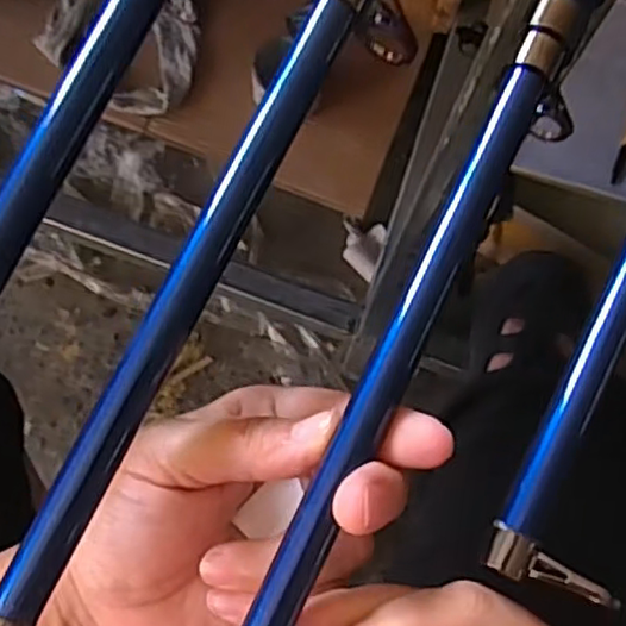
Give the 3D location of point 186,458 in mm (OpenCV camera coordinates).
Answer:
(-34, 40, 208)

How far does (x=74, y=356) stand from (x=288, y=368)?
0.882 ft

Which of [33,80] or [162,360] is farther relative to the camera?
[33,80]

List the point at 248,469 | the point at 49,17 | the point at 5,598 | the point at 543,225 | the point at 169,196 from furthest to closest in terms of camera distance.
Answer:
the point at 169,196
the point at 49,17
the point at 543,225
the point at 248,469
the point at 5,598

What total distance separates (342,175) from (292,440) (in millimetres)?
787

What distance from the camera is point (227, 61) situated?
37.04 inches

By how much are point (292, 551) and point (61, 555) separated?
57mm

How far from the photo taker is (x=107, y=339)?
3.299 feet

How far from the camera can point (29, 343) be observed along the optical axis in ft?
3.31

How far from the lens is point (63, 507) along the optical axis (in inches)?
7.34

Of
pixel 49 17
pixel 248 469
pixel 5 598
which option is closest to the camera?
pixel 5 598

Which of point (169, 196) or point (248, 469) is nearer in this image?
point (248, 469)

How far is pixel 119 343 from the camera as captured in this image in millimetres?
1016

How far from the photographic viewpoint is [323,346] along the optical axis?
3.371 ft

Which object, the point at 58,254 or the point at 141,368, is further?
the point at 58,254

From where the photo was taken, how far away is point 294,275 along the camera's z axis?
3.489ft

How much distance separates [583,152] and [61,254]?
0.65m

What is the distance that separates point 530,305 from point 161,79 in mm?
495

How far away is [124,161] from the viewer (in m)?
1.06

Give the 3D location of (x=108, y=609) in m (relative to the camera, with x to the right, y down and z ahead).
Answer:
(-0.060, 0.087, 0.223)

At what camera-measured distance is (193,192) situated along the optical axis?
3.559ft

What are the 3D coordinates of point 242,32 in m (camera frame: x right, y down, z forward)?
(-0.077, -0.307, 0.932)

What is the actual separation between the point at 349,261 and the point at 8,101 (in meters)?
0.48
